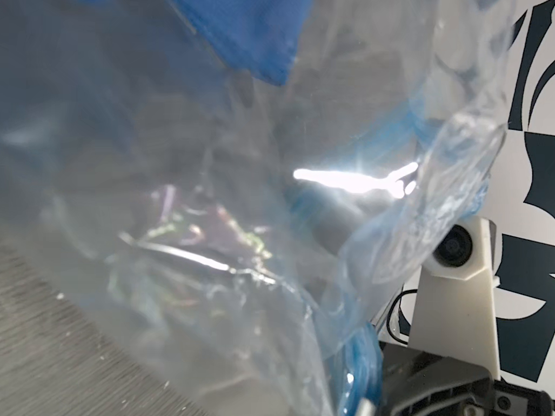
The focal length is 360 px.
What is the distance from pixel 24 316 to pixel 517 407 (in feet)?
0.623

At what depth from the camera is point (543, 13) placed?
0.501 m

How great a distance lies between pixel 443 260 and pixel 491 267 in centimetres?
2.3

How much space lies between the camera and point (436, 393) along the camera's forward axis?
13.5 cm

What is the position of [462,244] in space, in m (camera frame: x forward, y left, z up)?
(0.166, -0.091, -0.017)

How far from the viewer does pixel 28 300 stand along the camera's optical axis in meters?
0.126

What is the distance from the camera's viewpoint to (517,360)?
0.608 m

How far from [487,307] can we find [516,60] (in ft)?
1.709

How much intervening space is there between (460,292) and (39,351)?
0.177m

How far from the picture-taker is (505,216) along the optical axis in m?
0.576

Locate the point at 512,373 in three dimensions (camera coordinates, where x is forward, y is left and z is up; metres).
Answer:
(0.618, -0.452, -0.298)

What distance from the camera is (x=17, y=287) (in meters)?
0.123

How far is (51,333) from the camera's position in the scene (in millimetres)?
134

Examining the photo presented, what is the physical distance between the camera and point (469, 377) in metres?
0.134

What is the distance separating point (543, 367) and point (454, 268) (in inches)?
24.77

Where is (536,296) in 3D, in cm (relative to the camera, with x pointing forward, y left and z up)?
(57.0, -45.7, -14.5)

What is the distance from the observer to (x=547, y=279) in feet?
1.822
